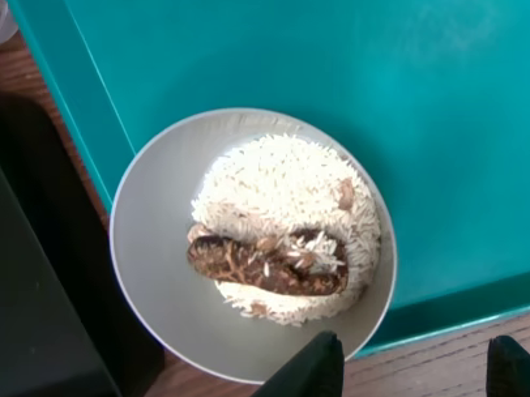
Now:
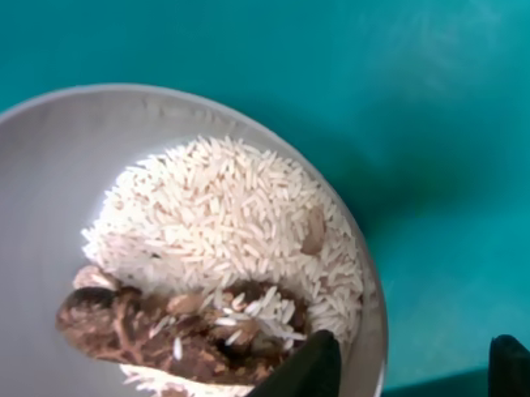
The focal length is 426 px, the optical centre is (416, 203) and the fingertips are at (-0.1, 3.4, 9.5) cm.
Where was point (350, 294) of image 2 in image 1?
[372, 236]
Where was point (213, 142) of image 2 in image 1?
[275, 138]
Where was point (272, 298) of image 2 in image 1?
[321, 238]
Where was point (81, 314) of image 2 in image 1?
[204, 251]
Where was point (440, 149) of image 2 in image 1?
[431, 136]
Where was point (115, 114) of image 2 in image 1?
[210, 125]
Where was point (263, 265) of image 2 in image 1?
[313, 218]
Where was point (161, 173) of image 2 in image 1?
[241, 160]
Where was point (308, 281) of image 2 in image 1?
[344, 228]
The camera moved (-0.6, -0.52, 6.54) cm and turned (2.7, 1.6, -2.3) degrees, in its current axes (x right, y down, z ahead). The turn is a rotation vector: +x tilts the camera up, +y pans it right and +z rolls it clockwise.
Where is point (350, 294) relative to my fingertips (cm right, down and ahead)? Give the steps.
Match in image 1: (372, 236)
Lens distortion: small
Without the rotation = (372, 236) rotated by (-2.7, -1.6, 2.3) degrees = (358, 254)
Disparity in y = 254 - 294 = -40 px
Pixels from centre = 254 - 203 = 51 px
Depth = (focal length × move down - pixels from centre × move ahead) / disparity = (426 × (-0.52) - 51 × 6.54) / (-40) = (-221.52 - 333.54) / (-40) = -555.06 / (-40) = 13.9 cm
Right of the camera = (x - centre x) × depth / focal length = (350 - 416) × 13.9 / 426 = -2.2 cm
Down from the camera = (y - centre y) × depth / focal length = (294 - 203) × 13.9 / 426 = 3.0 cm
From the fingertips = (right, down, depth) - fingertips = (-2.2, 3.0, 13.9) - (-0.1, 3.4, 9.5) = (-2.1, -0.4, 4.4) cm
If I closed now, would that point be between the fingertips? no
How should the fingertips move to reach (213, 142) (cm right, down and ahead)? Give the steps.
Match in image 1: (275, 138)
Lens distortion: small
Without the rotation = (275, 138) rotated by (-2.7, -1.6, 2.3) degrees = (265, 152)
Disparity in x = 265 - 213 = 52 px
Pixels from centre = 265 - 416 = -151 px
Depth = (focal length × move right - pixels from centre × move ahead) / disparity = (426 × (-0.6) - (-151) × 6.54) / 52 = (-255.6 - (-987.54)) / 52 = 731.94 / 52 = 14.1 cm
Right of the camera = (x - centre x) × depth / focal length = (213 - 416) × 14.1 / 426 = -6.7 cm
Down from the camera = (y - centre y) × depth / focal length = (142 - 203) × 14.1 / 426 = -2.0 cm
From the fingertips = (right, down, depth) - fingertips = (-6.7, -2.0, 14.1) - (-0.1, 3.4, 9.5) = (-6.6, -5.4, 4.6) cm
If I closed now, would that point be between the fingertips? no
